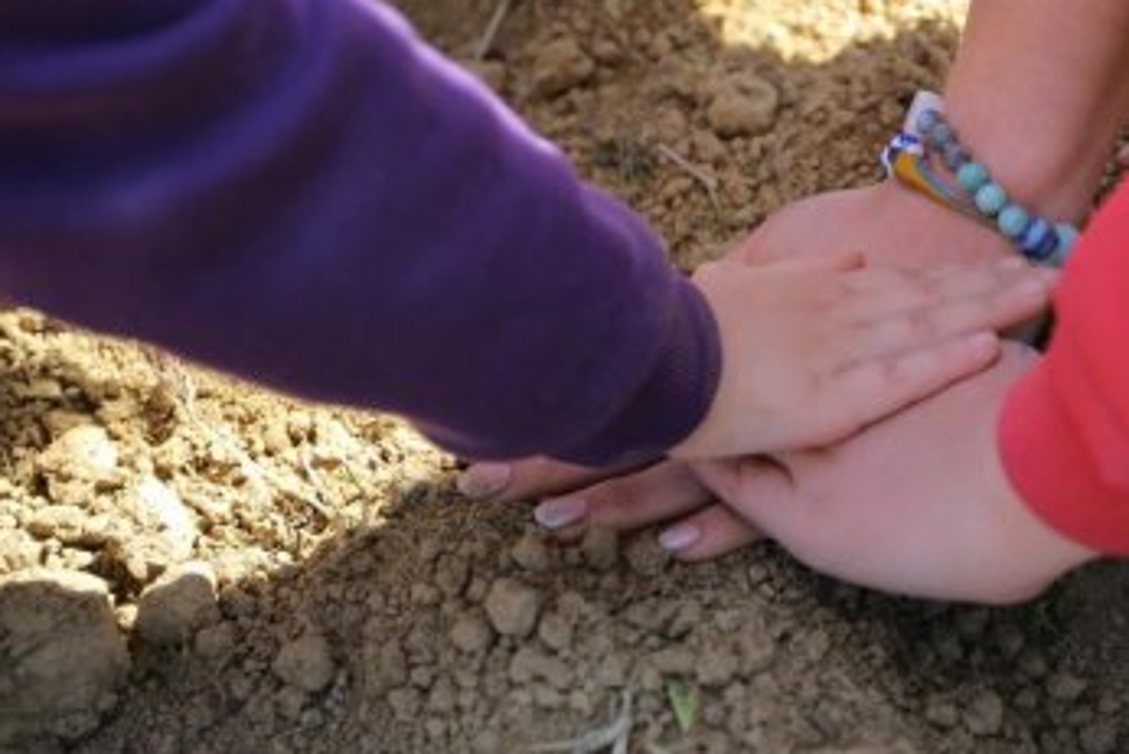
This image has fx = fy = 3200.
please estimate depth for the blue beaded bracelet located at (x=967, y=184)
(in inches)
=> 37.8 in
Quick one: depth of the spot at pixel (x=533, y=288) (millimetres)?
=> 784 mm
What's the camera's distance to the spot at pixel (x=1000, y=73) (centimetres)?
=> 96.2 cm
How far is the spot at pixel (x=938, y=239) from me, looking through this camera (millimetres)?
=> 956 mm
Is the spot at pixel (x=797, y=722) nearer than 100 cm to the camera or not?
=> yes
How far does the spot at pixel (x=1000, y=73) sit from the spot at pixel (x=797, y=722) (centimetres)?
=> 21.7 cm
